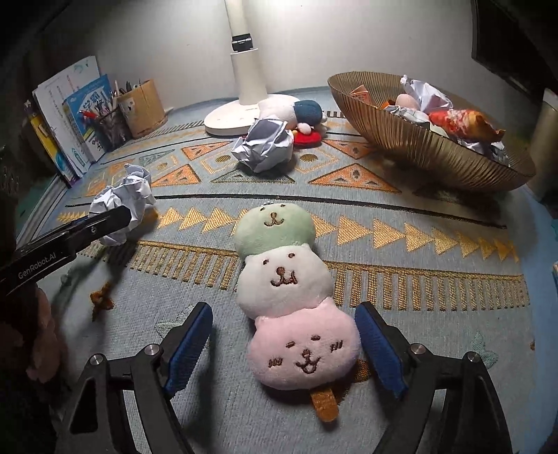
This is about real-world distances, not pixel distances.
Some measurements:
Operator: From the spot at (x=112, y=293), how far is the spot at (x=457, y=186)?
Robot: 322 millimeters
Operator: The spot at (x=118, y=339): less than 70 millimeters from camera? Reply YES or NO.
Robot: NO
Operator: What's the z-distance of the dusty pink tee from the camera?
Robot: Not in this picture
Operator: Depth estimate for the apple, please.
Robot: Not found
